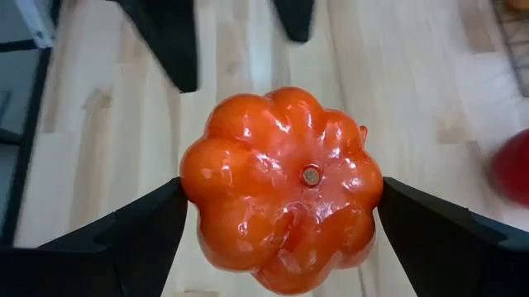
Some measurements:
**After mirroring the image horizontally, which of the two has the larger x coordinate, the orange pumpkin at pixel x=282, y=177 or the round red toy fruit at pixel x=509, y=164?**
the orange pumpkin

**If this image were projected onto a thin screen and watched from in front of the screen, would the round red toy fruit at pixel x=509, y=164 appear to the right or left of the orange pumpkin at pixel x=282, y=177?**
right

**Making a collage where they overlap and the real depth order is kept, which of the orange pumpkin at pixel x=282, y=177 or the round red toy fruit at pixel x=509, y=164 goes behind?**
the round red toy fruit

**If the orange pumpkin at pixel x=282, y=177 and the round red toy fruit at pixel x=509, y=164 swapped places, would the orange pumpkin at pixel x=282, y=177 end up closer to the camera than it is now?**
no

